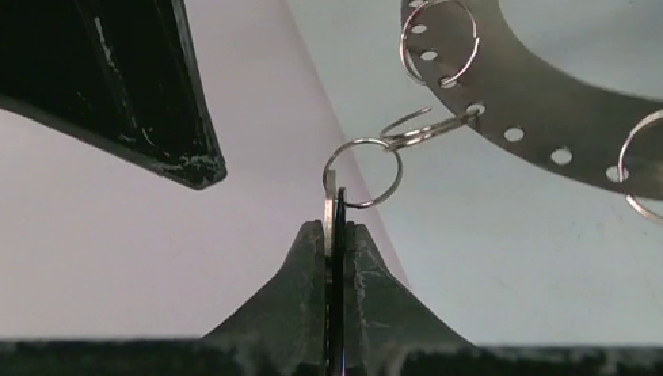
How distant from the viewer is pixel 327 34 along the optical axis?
27.41 inches

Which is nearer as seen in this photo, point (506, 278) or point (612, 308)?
point (612, 308)

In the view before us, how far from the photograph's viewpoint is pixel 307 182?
765 millimetres

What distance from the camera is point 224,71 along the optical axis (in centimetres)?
72.9

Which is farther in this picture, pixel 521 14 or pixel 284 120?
pixel 284 120

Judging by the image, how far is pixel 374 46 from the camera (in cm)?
62.1

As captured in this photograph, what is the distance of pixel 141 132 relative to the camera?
182 millimetres

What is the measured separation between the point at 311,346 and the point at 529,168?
17.88 inches

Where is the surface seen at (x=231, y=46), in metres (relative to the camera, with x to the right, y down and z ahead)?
(-0.126, -0.179, 0.733)

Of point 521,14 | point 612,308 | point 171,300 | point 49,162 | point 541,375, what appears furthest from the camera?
point 171,300

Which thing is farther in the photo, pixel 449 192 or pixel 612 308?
pixel 449 192

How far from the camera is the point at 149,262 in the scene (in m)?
0.692

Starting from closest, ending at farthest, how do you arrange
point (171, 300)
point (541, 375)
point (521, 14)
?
point (541, 375) < point (521, 14) < point (171, 300)

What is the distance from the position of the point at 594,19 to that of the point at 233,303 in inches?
20.60

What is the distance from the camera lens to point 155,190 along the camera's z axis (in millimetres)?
696

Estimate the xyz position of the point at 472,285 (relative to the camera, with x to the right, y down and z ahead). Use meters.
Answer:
(0.160, 0.110, 0.662)

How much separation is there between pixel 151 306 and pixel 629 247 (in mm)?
513

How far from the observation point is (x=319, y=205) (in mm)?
769

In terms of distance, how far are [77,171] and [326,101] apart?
1.038 feet

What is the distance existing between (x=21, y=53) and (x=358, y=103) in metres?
0.564

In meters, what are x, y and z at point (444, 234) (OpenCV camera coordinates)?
(0.129, 0.052, 0.670)

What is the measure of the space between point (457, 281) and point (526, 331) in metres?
0.105

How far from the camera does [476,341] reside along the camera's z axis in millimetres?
719
